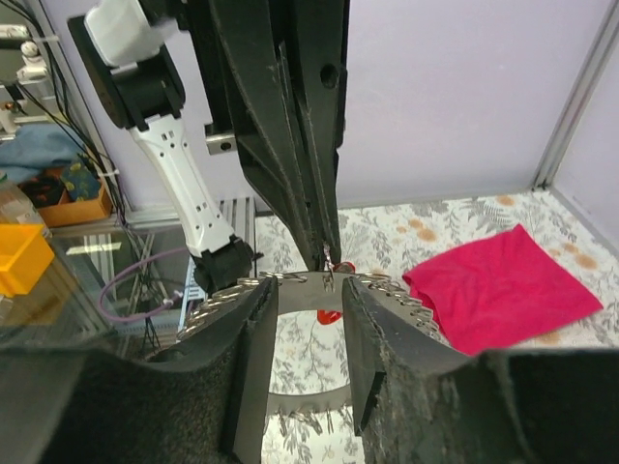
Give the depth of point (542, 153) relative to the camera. 91 centimeters
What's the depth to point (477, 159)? 90 centimeters
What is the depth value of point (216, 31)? 15 centimeters
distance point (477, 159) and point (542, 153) 16 centimeters
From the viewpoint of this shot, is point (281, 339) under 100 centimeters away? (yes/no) yes
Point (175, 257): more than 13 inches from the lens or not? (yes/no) yes
